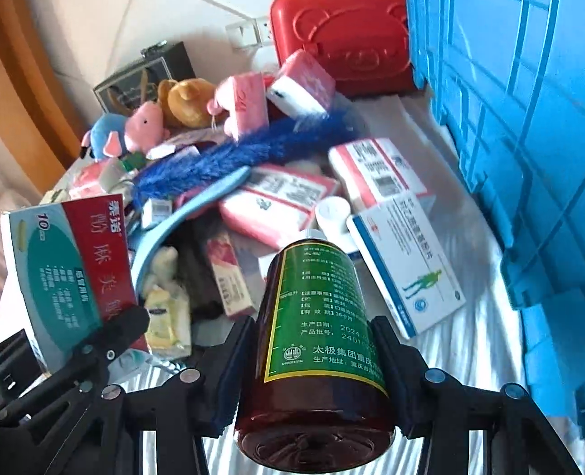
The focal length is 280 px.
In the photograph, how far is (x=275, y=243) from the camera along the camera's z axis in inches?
11.70

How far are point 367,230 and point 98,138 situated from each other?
1.879 ft

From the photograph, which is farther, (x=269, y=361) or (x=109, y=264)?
(x=109, y=264)

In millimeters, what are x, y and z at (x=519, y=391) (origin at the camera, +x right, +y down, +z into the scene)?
(67, 46, 53)

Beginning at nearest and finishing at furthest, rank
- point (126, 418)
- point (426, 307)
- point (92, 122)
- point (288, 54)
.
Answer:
point (126, 418) < point (426, 307) < point (288, 54) < point (92, 122)

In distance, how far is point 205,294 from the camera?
0.880 feet

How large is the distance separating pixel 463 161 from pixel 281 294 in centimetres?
22.7

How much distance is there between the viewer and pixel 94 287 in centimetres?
11.4

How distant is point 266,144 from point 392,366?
0.295m

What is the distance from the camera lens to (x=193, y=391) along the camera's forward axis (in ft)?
0.226

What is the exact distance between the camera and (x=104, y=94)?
0.586 metres

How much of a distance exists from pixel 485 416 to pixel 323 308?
66mm

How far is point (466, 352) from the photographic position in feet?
0.657

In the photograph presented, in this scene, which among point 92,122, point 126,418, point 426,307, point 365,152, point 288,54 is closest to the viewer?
point 126,418

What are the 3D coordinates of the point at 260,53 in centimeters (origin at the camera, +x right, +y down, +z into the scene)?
(-9.4, -48.5, 62.3)

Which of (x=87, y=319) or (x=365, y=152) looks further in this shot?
(x=365, y=152)

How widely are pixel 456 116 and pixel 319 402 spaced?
0.268 m

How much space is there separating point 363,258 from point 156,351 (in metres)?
0.209

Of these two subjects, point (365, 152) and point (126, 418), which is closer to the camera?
point (126, 418)

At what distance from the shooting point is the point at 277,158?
32.8 cm

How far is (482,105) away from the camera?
0.164 m

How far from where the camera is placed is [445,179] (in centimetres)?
30.8

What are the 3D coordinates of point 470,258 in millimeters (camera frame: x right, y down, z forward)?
(187, 20, 252)
